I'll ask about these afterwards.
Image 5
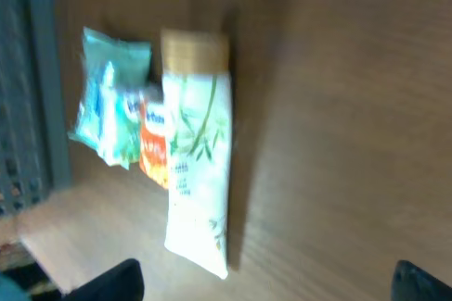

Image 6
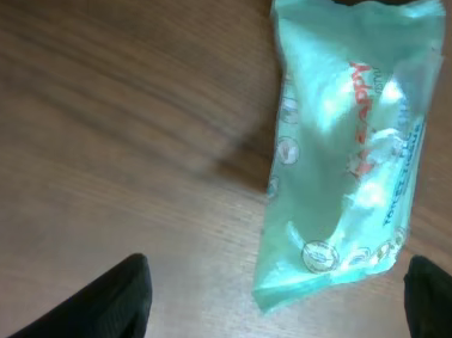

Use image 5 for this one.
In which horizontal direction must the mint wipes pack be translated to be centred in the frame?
right

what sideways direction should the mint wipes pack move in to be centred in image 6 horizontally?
left

